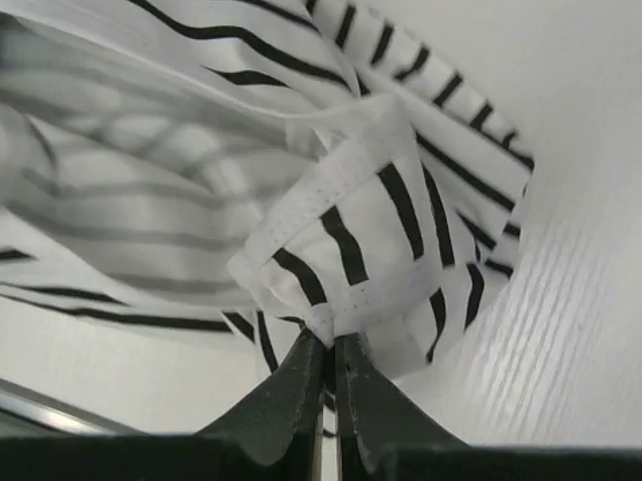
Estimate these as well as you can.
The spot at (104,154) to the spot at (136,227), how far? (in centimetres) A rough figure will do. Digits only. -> 3
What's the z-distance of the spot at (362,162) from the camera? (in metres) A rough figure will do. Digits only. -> 0.15
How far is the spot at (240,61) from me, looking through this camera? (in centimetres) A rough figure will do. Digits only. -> 19
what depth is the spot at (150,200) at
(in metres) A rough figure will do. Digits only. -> 0.20
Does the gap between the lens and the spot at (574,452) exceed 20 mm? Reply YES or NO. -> YES
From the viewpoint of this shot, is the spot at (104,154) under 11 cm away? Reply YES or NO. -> NO
